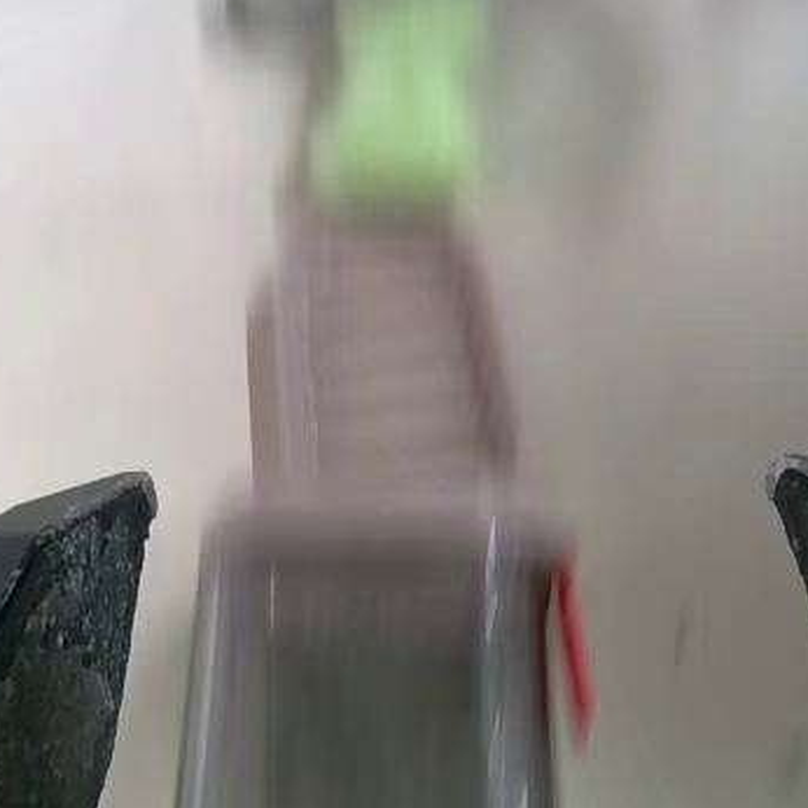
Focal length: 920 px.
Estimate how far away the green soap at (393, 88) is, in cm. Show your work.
Physical size ≈ 4.3 cm
Endpoints: (340, 86), (473, 93)
Apparent size = sqrt((473 - 340)^2 + (93 - 86)^2) = 133 px
Depth = focal length * physical size / apparent size = 920 * 4.3 / 133 = 29.7 cm
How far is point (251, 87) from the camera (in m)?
0.303
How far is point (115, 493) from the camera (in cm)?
9.4
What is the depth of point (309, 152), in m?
0.280
